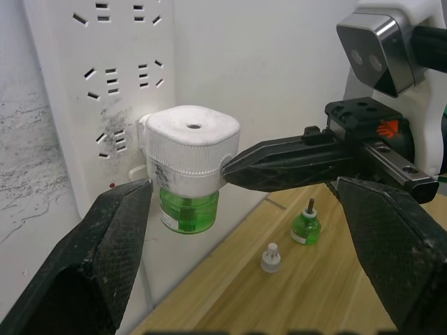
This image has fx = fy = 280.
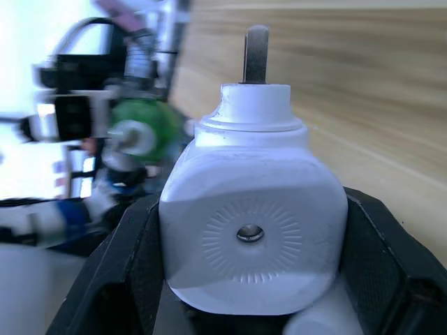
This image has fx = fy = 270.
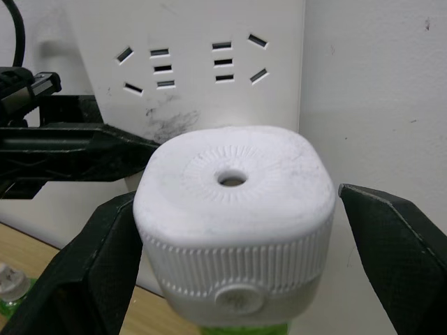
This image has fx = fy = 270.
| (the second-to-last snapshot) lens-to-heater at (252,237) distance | 84 mm. |
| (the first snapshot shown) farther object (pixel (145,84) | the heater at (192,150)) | Pixel (145,84). |
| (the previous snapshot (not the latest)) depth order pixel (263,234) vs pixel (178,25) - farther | Pixel (178,25). |
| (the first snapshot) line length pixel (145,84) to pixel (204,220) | 107 mm. |
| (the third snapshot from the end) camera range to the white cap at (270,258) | 374 mm. |
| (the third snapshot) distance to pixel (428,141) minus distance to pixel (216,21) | 44 mm. |
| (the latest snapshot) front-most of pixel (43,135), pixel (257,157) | Pixel (257,157). |
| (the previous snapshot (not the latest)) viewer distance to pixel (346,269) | 83 mm. |
